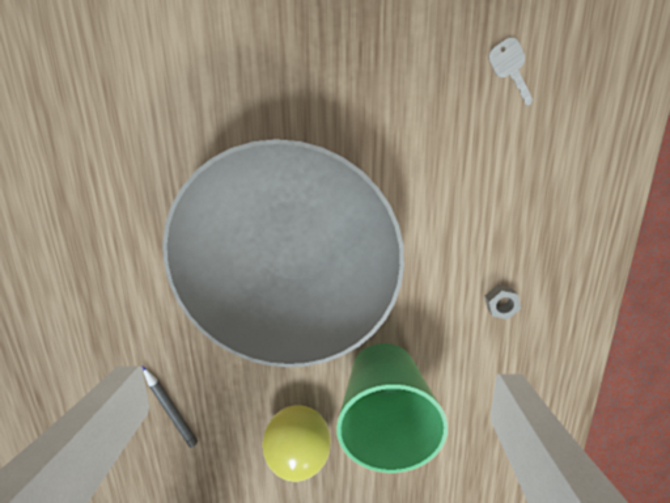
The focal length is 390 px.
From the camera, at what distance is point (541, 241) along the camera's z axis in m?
0.34

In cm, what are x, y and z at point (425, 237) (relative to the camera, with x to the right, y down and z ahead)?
(8.1, -1.2, 34.5)

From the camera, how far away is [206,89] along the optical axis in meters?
0.31

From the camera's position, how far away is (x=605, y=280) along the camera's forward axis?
35.4 cm

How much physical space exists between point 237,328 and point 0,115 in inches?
10.36

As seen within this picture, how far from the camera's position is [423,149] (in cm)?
32.1

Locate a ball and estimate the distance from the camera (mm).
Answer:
(296, 443), 352 mm

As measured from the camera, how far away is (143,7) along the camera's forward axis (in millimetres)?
293

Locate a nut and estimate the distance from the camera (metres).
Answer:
(508, 307), 0.358 metres

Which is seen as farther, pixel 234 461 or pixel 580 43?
pixel 234 461

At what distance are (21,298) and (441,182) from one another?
411 millimetres

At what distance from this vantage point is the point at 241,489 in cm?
45.1

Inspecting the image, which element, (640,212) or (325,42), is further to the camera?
(640,212)

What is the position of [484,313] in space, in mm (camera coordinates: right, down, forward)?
(142, 59, 368)

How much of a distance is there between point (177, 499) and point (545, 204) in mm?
511

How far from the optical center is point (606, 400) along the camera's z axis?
136.2 centimetres

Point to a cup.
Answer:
(390,414)

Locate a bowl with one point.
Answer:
(283,253)

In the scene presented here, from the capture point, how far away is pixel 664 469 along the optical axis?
4.773 feet

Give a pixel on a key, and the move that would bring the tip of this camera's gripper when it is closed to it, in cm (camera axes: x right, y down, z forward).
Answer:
(509,64), offset (13.8, -18.5, 17.6)

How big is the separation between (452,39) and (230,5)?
0.17 m

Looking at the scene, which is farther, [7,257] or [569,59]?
[7,257]

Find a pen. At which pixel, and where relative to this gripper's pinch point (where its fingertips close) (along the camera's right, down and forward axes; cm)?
[170, 409], offset (-16.5, 12.1, 28.5)
